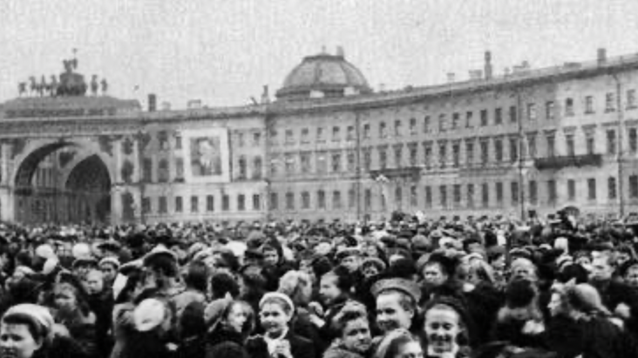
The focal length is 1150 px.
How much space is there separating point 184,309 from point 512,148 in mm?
66963

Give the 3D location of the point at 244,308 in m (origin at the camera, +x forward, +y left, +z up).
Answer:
(8.18, 0.53, -0.93)

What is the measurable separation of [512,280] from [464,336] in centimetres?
239

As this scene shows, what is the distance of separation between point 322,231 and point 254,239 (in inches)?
560

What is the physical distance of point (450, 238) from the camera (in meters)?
18.2

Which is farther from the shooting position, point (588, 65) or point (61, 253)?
point (588, 65)

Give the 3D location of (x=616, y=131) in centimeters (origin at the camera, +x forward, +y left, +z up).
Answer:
(6760, -1752, 277)

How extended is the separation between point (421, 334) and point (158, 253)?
520 centimetres

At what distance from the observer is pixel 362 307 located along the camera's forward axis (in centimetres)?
779

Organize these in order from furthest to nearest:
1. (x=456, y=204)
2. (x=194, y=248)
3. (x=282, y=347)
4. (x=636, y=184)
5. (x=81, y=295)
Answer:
(x=456, y=204), (x=636, y=184), (x=194, y=248), (x=81, y=295), (x=282, y=347)

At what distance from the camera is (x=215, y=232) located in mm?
46834

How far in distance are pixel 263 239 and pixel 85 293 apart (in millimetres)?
10766

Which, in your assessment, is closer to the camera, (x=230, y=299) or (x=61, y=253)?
(x=230, y=299)

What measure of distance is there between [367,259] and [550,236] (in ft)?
25.2

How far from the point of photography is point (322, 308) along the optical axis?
1115 centimetres

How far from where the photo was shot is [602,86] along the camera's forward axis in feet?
225

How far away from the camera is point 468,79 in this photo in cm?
8002

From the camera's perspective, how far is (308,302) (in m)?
11.5

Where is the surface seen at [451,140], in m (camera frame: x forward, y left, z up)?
(79.03, -9.09, 2.63)

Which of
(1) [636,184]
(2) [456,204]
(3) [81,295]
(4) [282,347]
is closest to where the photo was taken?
(4) [282,347]

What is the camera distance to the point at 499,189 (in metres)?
75.1

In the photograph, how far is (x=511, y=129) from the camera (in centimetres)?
7417

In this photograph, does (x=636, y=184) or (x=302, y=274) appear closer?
(x=302, y=274)
